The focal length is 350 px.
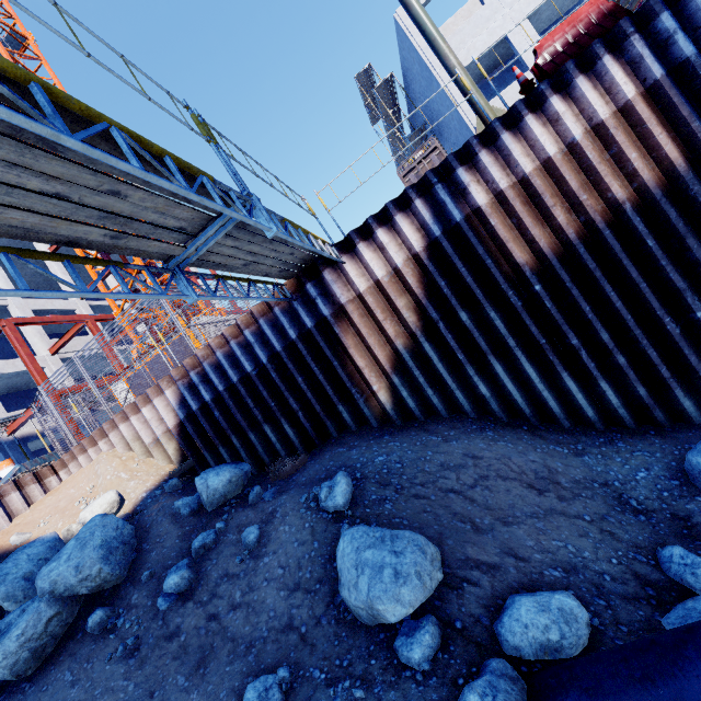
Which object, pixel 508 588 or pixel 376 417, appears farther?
pixel 376 417

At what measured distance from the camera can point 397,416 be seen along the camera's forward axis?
26.6ft

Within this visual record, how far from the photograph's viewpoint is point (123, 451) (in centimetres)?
1020

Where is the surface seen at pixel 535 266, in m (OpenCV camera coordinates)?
(3.77, -1.71, 7.16)

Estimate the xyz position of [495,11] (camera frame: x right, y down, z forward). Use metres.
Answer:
(7.28, -17.02, 17.59)

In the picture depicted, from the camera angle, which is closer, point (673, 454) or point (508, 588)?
point (508, 588)

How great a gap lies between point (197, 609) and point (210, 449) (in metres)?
4.49

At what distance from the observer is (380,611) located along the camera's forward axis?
150 inches

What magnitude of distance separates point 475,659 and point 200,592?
14.2 ft

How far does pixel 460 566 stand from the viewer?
187 inches

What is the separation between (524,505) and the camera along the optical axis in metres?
5.71

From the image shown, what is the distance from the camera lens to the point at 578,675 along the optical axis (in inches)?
128

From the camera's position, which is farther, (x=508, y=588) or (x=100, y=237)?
(x=508, y=588)

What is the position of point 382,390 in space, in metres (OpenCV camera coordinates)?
(0.75, 0.93, 8.16)

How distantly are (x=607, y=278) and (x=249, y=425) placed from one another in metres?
8.64

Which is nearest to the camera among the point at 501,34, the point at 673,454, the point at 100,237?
the point at 100,237

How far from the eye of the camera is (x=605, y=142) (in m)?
6.59

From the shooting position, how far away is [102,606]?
20.1 feet

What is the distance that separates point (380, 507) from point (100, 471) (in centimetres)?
839

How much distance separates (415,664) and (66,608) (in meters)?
6.09

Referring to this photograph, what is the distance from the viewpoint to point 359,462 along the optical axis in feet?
23.5

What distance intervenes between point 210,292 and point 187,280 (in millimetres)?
503

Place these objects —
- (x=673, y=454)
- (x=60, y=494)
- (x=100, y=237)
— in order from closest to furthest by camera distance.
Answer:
1. (x=100, y=237)
2. (x=673, y=454)
3. (x=60, y=494)
